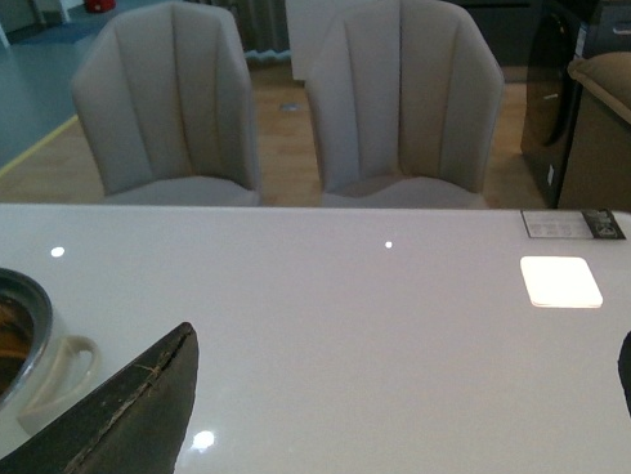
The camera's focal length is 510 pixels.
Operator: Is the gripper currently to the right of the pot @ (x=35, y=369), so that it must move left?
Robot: Yes.
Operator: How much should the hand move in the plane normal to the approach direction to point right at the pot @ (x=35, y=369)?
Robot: 24.6 centimeters to the left / 19.9 centimeters down.
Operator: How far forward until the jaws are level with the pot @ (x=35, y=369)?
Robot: Roughly 18.9 centimeters.
